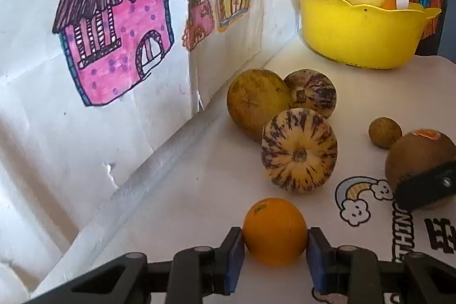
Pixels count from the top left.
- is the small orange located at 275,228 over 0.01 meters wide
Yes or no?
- yes
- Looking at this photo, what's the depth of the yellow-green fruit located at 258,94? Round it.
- 0.23 meters
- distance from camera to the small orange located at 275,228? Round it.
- 0.14 meters
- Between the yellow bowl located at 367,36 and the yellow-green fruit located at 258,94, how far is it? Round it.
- 0.20 meters
